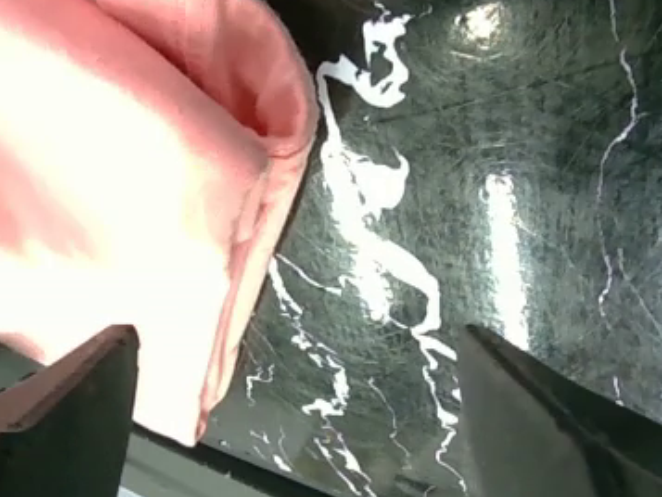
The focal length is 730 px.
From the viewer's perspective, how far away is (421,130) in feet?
0.502

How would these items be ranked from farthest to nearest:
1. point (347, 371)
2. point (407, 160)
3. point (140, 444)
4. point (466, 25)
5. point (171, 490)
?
point (171, 490) → point (140, 444) → point (347, 371) → point (407, 160) → point (466, 25)

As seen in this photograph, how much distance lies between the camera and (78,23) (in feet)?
0.472

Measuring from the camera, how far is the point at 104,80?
0.144 m

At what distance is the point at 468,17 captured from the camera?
0.129 meters

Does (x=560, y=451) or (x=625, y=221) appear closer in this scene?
(x=560, y=451)

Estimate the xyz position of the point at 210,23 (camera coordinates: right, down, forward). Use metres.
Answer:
(-0.024, -0.044, 0.142)

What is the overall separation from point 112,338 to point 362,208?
7.2cm

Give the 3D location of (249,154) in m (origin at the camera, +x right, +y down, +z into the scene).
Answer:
(-0.016, -0.019, 0.146)

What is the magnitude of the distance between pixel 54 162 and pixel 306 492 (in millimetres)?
243

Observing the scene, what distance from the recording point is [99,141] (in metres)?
0.160

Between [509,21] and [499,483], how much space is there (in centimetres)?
7.9

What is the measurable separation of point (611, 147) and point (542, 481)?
6.3 centimetres

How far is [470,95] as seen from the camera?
0.462 feet

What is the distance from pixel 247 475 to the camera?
1.293ft

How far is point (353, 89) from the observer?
15.4 centimetres

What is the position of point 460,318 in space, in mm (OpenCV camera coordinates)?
(34, 18, 193)

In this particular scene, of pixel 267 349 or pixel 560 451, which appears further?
pixel 267 349

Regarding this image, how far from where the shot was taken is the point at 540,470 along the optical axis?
4.06 inches

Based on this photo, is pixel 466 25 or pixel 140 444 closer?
pixel 466 25

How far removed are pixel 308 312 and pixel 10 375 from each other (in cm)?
10.4

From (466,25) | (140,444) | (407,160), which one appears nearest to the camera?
(466,25)

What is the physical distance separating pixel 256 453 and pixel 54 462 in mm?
265
